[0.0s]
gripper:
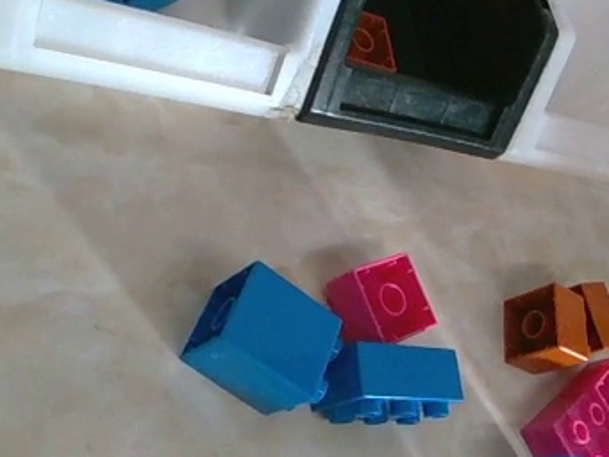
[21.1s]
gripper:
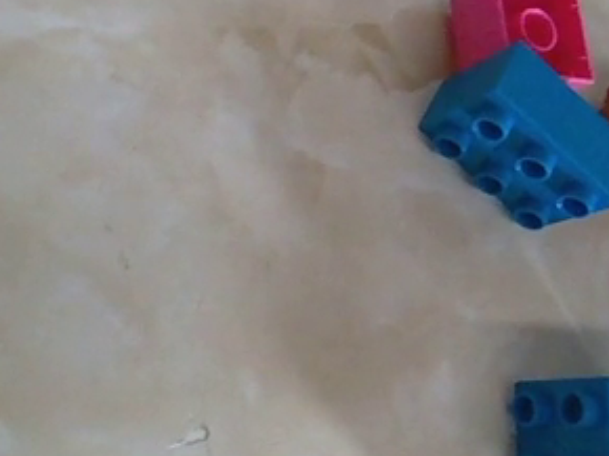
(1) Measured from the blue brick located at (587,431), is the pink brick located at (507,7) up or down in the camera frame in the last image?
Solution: up
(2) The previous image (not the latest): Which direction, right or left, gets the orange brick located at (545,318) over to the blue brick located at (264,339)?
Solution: left
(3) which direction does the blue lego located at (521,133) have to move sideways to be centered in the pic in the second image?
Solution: left
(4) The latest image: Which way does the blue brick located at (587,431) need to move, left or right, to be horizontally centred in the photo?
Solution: left
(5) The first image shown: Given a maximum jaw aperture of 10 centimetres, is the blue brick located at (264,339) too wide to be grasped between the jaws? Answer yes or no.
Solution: No.
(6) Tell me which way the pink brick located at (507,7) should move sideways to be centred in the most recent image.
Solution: left
